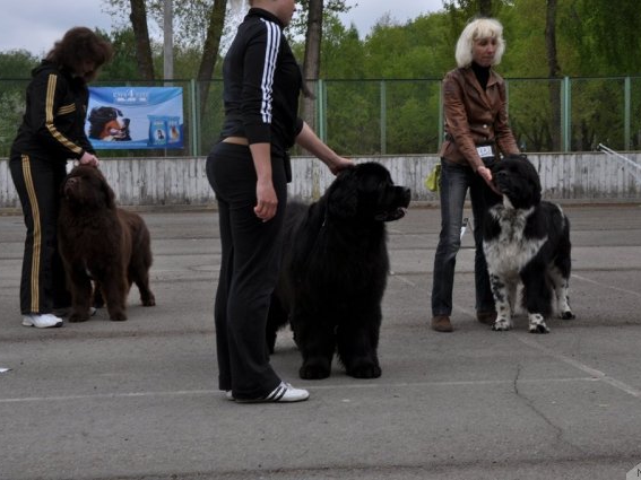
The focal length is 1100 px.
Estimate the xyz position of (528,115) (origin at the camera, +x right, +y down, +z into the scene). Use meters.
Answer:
(5.42, -3.24, 28.73)

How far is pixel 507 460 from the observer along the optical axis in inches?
185

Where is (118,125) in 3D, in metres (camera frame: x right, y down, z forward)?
(-4.83, -2.72, 26.35)

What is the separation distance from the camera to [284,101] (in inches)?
221

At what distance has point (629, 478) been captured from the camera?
442 centimetres

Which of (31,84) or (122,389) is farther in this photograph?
(31,84)

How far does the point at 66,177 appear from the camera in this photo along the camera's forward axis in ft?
28.6

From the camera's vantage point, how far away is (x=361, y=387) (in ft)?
20.4

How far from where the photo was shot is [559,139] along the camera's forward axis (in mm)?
28226

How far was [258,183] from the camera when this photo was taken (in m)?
5.43

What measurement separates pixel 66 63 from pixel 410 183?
1929cm

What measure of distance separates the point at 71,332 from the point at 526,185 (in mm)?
3615

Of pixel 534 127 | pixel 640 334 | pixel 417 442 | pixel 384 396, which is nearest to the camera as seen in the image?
pixel 417 442

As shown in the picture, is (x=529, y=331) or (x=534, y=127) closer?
(x=529, y=331)

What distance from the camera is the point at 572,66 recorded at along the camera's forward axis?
165 ft

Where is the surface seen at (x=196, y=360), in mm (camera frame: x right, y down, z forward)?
(-816, 794, 7244)

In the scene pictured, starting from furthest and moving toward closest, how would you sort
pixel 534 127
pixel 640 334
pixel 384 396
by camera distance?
pixel 534 127
pixel 640 334
pixel 384 396

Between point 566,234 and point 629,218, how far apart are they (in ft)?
44.5

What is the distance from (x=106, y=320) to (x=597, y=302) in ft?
14.0

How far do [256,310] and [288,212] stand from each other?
131cm

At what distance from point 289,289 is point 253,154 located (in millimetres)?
1273

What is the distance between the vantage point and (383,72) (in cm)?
7485
